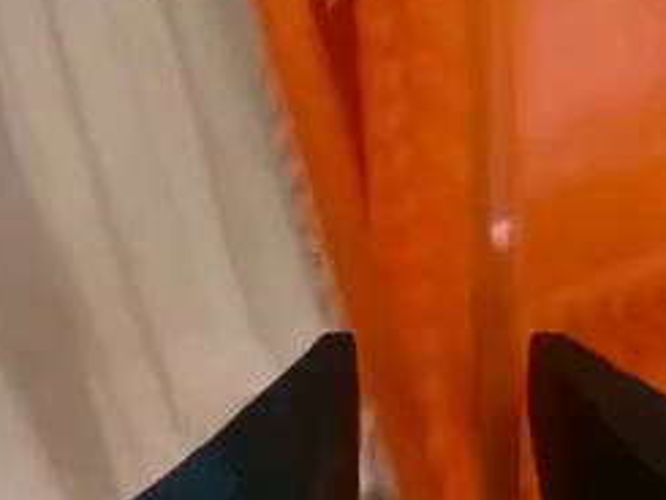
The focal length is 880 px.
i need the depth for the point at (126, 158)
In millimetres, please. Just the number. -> 313
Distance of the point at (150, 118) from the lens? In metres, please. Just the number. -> 0.315
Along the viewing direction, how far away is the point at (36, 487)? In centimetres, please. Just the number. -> 30.2
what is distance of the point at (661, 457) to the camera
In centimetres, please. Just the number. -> 7.3
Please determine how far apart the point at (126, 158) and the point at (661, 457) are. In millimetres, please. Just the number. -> 265
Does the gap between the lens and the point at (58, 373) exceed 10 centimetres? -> yes
